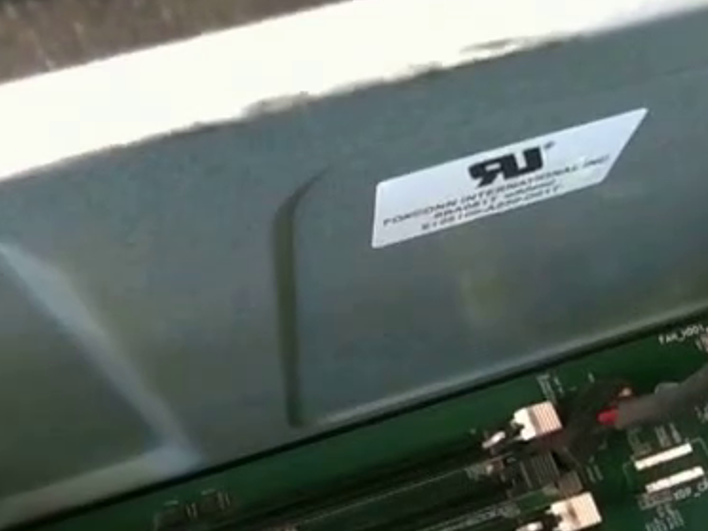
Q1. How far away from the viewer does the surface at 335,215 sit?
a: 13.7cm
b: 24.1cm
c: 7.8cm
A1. c

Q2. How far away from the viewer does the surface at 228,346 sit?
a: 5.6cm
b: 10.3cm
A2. b

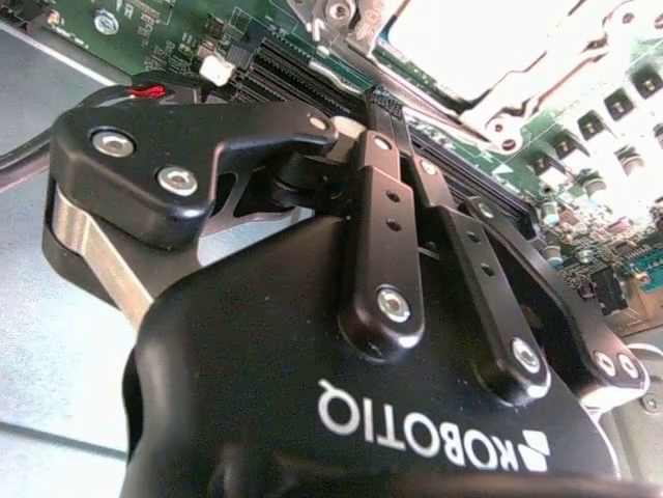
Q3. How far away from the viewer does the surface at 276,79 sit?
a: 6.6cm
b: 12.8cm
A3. b

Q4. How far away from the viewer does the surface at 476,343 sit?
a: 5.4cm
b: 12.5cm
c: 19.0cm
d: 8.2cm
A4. d

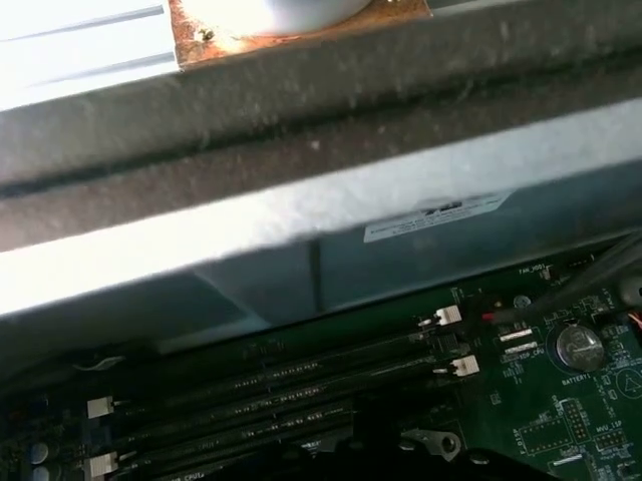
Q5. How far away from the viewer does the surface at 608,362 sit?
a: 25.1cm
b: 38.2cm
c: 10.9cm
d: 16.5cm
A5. d

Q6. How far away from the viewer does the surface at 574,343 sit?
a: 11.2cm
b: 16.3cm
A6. b

